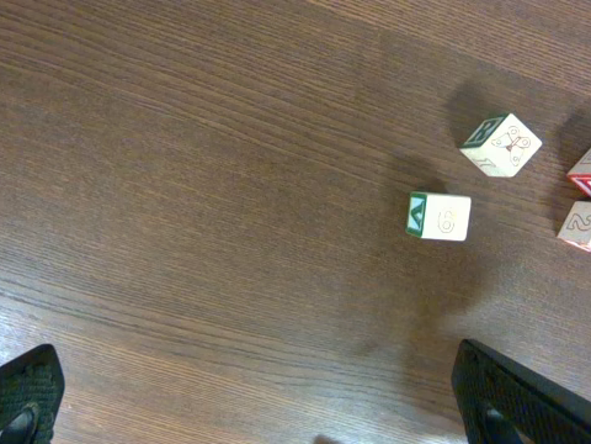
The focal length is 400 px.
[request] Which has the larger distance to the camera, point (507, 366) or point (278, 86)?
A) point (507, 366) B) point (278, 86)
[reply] B
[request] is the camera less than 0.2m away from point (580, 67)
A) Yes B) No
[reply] B
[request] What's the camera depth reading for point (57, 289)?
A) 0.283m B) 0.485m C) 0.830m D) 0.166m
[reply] A
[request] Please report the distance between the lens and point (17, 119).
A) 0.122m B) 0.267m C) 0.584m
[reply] B
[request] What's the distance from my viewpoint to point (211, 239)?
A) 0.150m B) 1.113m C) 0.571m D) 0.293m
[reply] D
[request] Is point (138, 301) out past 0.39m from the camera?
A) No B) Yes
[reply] A
